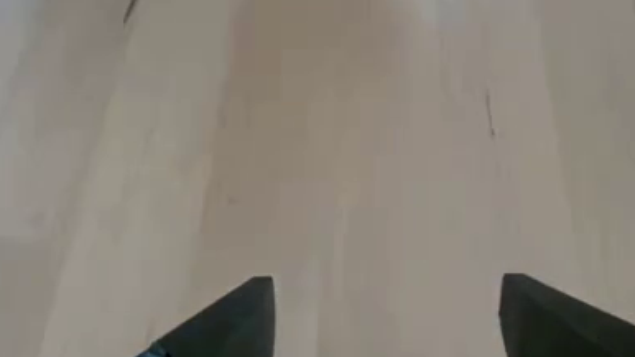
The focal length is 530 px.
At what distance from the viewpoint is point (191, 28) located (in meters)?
0.252

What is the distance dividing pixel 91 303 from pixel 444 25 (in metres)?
0.191

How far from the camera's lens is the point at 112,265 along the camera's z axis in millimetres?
195

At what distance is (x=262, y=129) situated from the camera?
0.224 meters

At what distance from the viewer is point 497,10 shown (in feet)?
0.836

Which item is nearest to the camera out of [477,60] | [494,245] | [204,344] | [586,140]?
[204,344]

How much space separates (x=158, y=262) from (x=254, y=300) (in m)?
0.115

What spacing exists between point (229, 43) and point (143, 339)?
0.442 ft

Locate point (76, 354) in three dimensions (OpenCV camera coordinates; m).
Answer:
(-0.082, 0.060, 0.180)

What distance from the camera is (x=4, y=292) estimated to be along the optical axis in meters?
0.191

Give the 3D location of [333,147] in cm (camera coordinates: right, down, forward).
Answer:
(0.6, -1.2, 21.9)

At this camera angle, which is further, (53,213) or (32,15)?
(32,15)

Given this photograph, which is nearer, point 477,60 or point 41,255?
point 41,255

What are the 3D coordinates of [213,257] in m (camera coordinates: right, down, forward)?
(-0.038, 0.029, 0.196)

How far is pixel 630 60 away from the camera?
23.9 centimetres

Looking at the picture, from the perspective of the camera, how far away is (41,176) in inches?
8.46

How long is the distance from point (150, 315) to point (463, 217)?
119 millimetres

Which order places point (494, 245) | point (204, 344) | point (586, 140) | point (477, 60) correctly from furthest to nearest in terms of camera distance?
point (477, 60), point (586, 140), point (494, 245), point (204, 344)

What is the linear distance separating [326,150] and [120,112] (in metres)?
0.088

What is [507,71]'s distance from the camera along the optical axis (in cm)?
23.7

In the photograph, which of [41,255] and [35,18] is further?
[35,18]

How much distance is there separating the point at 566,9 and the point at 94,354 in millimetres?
250

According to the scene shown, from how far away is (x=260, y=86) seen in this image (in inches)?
9.25
